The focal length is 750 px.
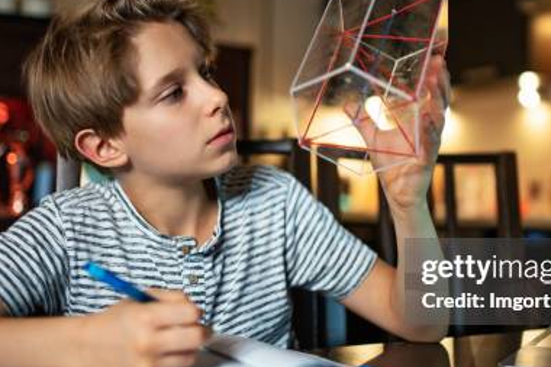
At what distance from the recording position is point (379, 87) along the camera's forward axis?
670mm

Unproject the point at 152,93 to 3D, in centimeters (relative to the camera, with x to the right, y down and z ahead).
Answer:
(-15, -11, 96)

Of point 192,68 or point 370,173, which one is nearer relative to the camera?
point 370,173

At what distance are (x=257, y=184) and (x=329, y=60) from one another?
1.51 feet

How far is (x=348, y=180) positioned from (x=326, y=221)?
3277 mm

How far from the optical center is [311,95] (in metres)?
0.70

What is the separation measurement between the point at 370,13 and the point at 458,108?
371 cm

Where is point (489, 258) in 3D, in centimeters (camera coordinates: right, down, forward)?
(27, 10, 94)

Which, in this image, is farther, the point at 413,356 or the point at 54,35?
the point at 54,35

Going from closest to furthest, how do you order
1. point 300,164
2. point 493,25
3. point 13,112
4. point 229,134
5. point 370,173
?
point 370,173, point 229,134, point 300,164, point 13,112, point 493,25

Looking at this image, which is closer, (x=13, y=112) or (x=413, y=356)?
(x=413, y=356)

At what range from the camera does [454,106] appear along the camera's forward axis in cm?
425

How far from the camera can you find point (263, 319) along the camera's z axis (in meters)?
1.04

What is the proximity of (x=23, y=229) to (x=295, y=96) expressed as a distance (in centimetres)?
39

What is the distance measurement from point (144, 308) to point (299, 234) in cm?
53

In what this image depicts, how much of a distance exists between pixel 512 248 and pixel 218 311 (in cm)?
41

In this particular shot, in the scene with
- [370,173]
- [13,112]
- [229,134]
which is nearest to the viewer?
[370,173]

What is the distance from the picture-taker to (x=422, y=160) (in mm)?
846

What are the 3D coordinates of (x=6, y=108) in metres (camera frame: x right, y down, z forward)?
(-0.90, -0.25, 2.58)

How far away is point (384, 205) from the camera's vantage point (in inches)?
46.7

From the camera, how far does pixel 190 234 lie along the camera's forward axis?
1.05 metres

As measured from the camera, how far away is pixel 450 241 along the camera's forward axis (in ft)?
3.14

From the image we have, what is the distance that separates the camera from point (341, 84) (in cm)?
68
